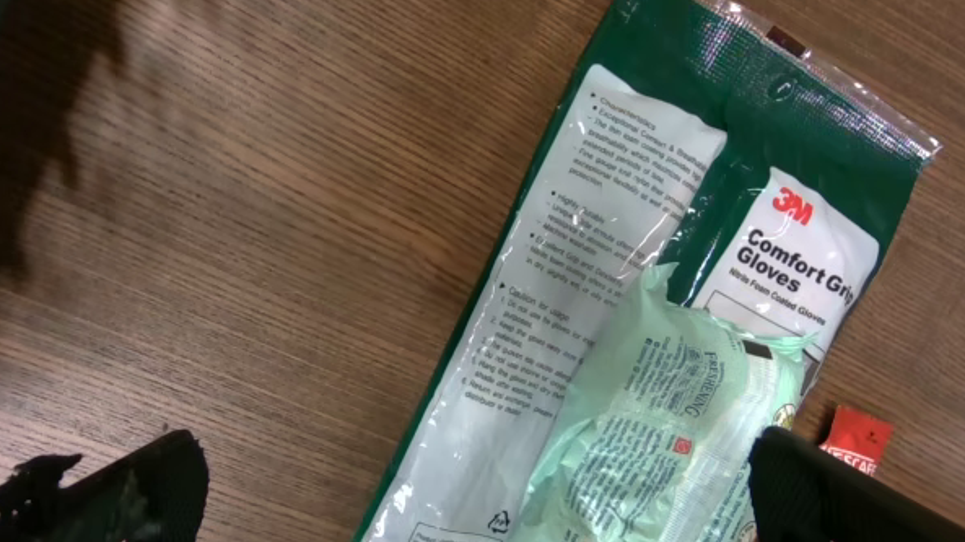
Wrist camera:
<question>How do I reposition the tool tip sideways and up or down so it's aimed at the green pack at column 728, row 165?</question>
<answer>Right by 8.3 cm, then up by 2.7 cm</answer>
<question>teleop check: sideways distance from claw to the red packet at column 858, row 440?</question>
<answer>Right by 14.5 cm</answer>
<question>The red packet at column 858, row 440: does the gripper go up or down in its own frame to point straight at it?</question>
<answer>Down</answer>
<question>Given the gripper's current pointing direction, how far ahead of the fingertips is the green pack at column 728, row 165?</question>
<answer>Roughly 10.3 cm</answer>
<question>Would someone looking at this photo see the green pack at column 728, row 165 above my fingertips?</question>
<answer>Yes</answer>
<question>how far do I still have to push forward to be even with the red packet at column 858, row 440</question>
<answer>Roughly 8.1 cm</answer>
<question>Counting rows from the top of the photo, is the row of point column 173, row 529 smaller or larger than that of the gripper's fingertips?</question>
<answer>Larger</answer>
